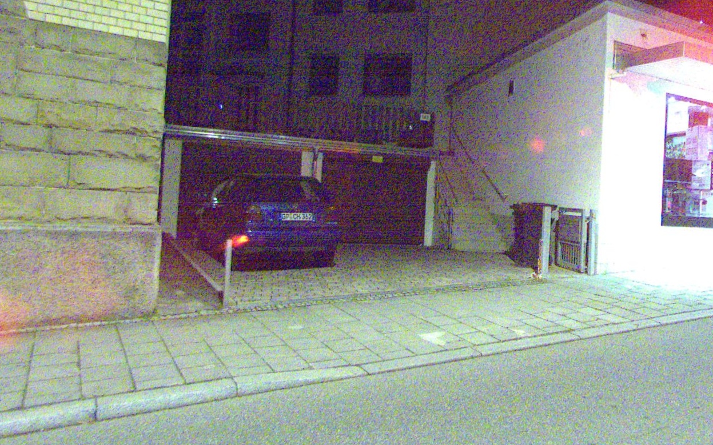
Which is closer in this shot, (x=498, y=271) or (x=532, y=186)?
(x=498, y=271)

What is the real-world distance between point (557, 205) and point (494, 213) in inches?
129

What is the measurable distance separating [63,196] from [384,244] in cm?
746

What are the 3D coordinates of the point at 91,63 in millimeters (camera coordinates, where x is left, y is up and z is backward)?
(2487, 1455, -5532)

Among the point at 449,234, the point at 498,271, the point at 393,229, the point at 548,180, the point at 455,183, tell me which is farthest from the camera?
the point at 455,183

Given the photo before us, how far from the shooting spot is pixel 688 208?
10.3m

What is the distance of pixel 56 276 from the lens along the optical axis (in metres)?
5.49

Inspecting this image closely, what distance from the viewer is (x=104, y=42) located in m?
5.62

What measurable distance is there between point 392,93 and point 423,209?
5.76m

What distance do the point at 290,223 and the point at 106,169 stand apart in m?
3.05

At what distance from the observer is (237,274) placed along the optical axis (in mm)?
7981

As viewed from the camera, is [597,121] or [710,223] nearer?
[597,121]

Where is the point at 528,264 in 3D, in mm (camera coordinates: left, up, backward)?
(-2785, -656, -8947)

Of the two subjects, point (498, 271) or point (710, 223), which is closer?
point (498, 271)

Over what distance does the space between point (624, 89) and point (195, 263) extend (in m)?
7.20

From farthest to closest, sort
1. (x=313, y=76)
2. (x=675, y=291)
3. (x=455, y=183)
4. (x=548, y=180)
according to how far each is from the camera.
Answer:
1. (x=313, y=76)
2. (x=455, y=183)
3. (x=548, y=180)
4. (x=675, y=291)

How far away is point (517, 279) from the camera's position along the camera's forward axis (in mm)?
7803

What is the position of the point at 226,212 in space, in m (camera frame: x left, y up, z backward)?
(1.81, 0.14, -8.18)

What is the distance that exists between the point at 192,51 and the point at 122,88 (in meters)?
18.2

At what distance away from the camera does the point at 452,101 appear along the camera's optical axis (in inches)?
632

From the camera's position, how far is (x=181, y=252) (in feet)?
30.4

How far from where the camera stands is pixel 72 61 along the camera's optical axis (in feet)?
17.9

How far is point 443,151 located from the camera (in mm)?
15950
